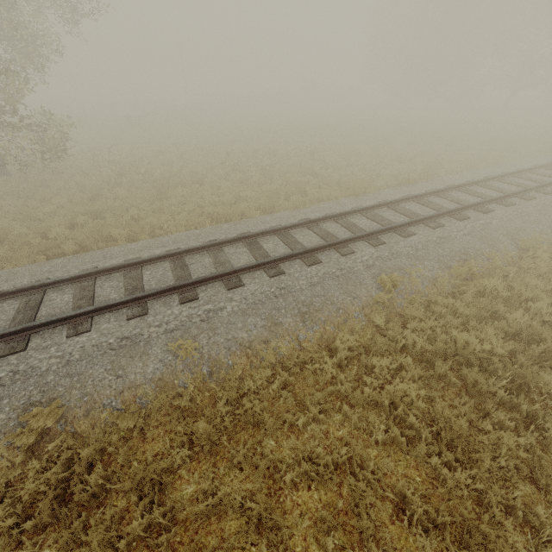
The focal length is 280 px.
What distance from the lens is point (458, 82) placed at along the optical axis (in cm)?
3338

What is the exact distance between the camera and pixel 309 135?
23.3m

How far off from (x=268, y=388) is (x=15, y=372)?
4474mm

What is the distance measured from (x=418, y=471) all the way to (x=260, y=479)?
7.60 feet

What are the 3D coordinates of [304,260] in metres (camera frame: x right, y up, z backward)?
(0.76, 0.42, -7.30)

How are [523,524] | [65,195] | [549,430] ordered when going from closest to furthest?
1. [523,524]
2. [549,430]
3. [65,195]

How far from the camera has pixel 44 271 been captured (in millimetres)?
7555

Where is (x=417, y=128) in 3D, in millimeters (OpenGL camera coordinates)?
(12031, 12620, -23547)

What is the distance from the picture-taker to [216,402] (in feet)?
16.2

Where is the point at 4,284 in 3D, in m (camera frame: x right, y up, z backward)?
(-6.81, -0.21, -6.93)

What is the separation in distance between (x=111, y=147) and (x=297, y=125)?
1758 centimetres

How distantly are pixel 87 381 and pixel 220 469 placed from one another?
109 inches

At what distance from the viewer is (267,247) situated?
7.96m

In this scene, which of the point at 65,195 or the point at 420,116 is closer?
the point at 65,195

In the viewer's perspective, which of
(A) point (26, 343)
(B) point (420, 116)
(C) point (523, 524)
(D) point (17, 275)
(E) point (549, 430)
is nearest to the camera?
(C) point (523, 524)

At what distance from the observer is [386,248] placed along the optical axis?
7793 millimetres

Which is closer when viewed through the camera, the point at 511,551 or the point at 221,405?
the point at 511,551

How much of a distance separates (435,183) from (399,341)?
10.0 meters

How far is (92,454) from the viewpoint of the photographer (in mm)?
4023

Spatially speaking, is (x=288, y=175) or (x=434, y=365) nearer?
(x=434, y=365)
